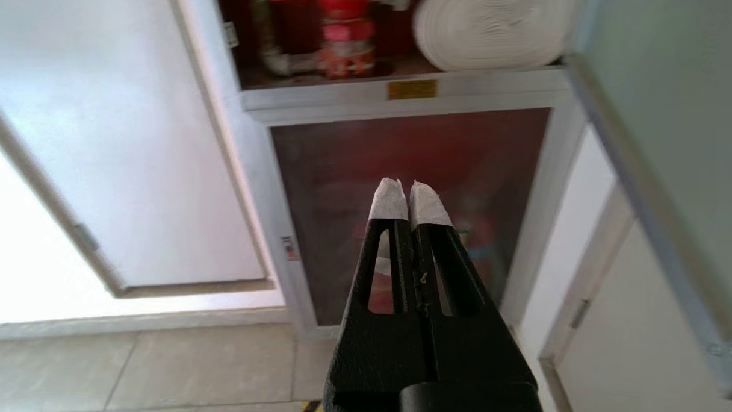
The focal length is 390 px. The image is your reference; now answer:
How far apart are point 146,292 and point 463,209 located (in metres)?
1.132

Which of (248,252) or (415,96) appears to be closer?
(415,96)

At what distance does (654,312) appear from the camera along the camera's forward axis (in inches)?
24.02

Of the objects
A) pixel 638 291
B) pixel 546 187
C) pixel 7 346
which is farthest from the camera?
pixel 7 346

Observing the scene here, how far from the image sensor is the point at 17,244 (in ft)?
3.900

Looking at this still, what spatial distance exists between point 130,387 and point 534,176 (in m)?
1.407

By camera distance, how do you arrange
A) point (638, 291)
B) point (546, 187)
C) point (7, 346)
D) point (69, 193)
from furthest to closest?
point (7, 346) > point (69, 193) > point (546, 187) > point (638, 291)

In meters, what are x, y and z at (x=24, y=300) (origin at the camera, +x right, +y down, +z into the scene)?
(-1.175, 0.325, 1.354)

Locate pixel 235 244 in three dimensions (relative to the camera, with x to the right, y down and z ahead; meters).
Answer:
(-0.416, 0.122, 1.251)

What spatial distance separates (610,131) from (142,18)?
0.907m

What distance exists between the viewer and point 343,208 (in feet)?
2.908

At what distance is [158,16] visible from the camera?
2.732ft

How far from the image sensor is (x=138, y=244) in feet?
4.081

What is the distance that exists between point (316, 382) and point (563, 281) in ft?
2.730

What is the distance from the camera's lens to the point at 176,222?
46.80 inches

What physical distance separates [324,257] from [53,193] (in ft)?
2.643

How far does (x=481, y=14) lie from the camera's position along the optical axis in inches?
25.91

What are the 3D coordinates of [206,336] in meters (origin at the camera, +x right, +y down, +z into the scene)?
(-0.580, 0.476, 1.427)

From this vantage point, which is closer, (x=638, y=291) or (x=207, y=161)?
(x=638, y=291)

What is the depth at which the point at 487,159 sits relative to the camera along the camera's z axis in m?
0.807

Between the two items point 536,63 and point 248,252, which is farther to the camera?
point 248,252

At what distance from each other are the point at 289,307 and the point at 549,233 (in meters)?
0.715

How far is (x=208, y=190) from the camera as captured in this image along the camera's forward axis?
1117 millimetres
